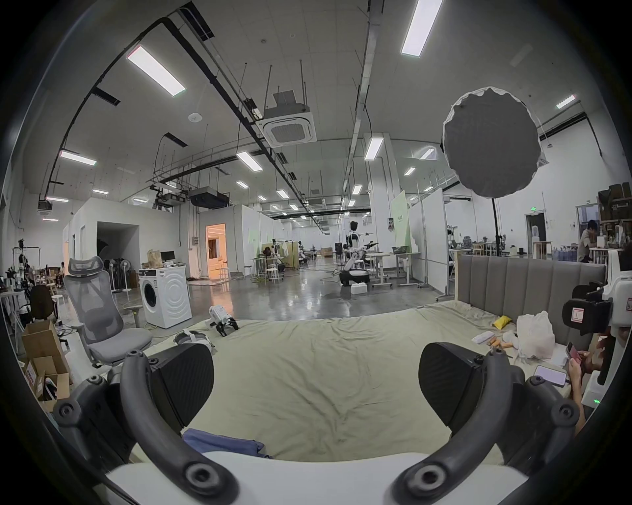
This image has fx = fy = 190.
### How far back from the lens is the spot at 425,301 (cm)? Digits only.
258.2

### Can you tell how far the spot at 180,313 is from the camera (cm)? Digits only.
218.3

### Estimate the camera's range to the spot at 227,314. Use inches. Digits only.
42.7

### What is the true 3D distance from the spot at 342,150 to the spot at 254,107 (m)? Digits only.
3.968

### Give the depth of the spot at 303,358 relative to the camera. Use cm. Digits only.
74.2

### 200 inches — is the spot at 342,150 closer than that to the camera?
No.

